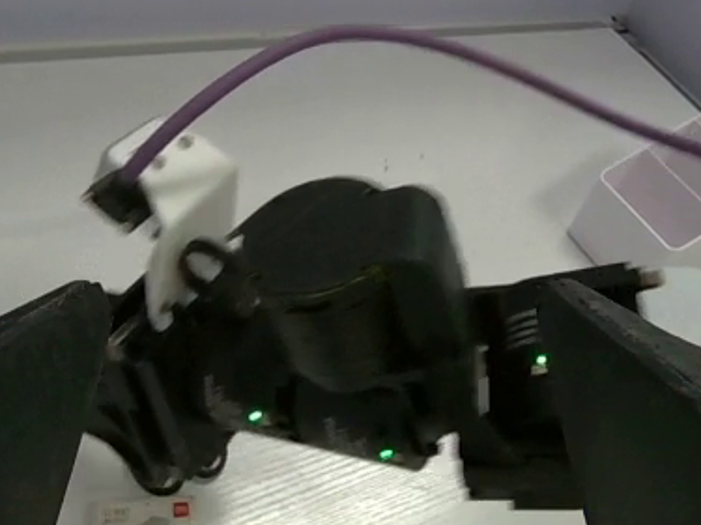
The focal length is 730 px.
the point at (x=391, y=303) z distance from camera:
23.4 cm
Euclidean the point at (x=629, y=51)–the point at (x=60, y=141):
71.8 cm
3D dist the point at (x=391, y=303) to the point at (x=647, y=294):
10.4 cm
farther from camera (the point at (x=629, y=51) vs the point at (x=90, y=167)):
the point at (x=629, y=51)
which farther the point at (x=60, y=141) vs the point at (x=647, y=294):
the point at (x=60, y=141)
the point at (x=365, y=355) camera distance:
24.6 cm
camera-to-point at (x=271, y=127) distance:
66.6 cm
